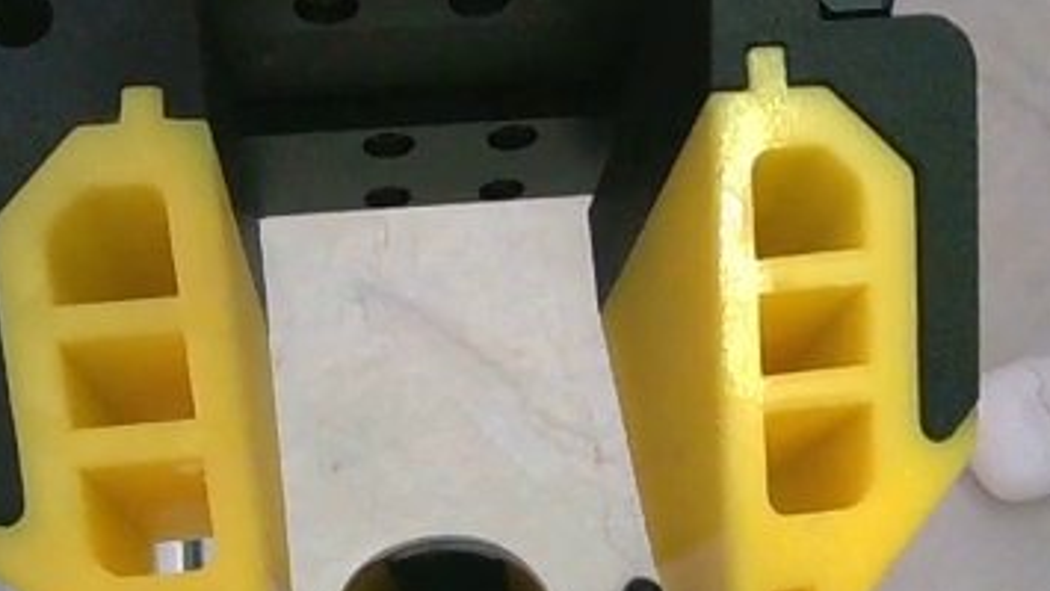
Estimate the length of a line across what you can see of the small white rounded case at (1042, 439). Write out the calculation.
Physical size ≈ 4.7 cm
Edges: (1042, 356), (1042, 497)
Size in pixels = 497 - 356 = 141 px
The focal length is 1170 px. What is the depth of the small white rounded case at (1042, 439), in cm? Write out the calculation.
Depth = focal length × physical size / size in pixels = 1170 × 4.7 / 141 = 39.0 cm
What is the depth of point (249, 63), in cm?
12.4
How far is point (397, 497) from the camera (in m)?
0.425
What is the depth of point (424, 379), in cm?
44.5
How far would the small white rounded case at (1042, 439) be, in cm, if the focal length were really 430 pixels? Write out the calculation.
Depth = focal length × physical size / size in pixels = 430 × 4.7 / 141 = 14.3 cm
